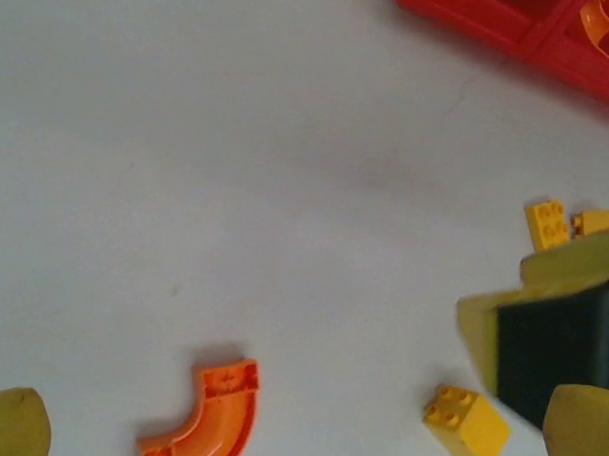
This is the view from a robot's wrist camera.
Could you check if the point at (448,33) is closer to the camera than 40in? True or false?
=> true
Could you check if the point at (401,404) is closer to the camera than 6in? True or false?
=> false
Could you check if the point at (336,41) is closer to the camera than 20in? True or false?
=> true
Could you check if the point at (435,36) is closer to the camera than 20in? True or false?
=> true
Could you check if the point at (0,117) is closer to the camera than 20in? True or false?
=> true
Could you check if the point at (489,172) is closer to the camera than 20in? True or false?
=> true
